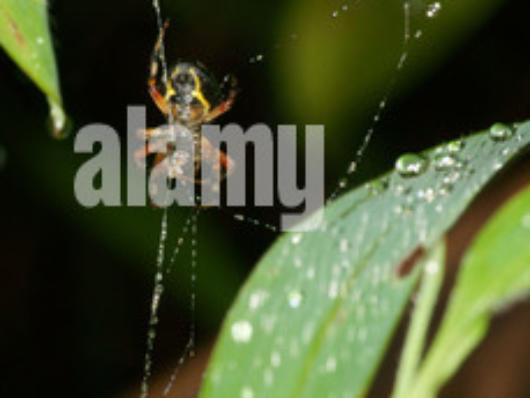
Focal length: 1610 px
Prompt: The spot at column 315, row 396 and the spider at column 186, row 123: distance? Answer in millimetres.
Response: About 41 millimetres, straight-line.

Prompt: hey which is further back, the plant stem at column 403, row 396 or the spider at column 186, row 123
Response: the spider

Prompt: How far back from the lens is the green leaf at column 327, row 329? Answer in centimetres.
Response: Approximately 13.5 centimetres.

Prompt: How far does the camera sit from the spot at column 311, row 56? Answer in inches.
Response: The depth is 8.6 inches.

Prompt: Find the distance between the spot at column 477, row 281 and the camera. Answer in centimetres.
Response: About 13.6 centimetres.

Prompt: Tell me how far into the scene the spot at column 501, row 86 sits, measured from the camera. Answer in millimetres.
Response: 237 millimetres.

